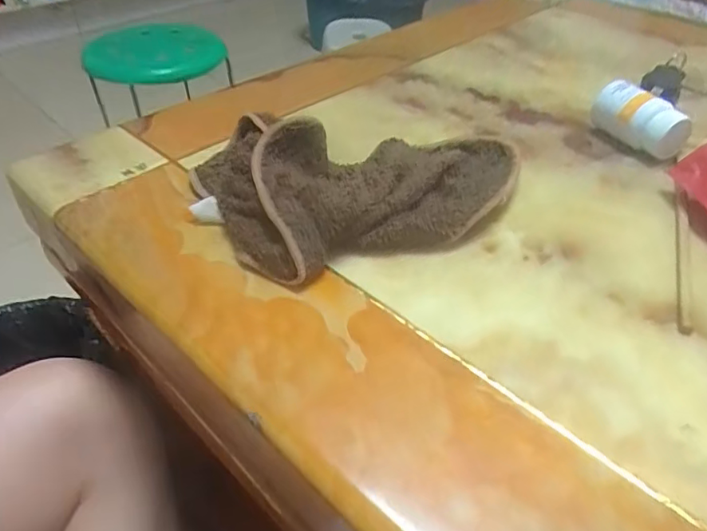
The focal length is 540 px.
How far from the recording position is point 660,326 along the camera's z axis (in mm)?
299

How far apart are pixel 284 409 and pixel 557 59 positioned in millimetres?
516

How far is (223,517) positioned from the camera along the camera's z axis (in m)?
0.556

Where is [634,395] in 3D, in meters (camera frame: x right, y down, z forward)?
(0.139, 0.064, 0.265)

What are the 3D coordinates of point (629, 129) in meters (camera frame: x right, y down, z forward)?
(0.223, -0.110, 0.433)

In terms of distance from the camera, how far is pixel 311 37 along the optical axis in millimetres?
2117

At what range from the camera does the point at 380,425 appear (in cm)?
25.3

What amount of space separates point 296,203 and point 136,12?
1.245 m

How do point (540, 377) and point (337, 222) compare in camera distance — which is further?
point (337, 222)

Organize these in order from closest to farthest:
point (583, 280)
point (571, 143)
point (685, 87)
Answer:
point (583, 280) → point (571, 143) → point (685, 87)

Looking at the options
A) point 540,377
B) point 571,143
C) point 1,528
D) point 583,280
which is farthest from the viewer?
point 571,143

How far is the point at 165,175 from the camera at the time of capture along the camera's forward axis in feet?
1.334

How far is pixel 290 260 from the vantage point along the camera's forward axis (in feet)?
1.031

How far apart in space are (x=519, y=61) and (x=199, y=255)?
1.407 feet

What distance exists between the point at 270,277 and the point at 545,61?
441 millimetres

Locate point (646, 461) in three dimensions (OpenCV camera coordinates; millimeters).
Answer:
(131, 88, 239)

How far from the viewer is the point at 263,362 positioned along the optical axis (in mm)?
279

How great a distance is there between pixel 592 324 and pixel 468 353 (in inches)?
2.95

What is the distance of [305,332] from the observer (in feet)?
0.962

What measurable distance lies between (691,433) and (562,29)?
1.791ft

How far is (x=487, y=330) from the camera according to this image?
0.297m

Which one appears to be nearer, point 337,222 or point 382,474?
point 382,474
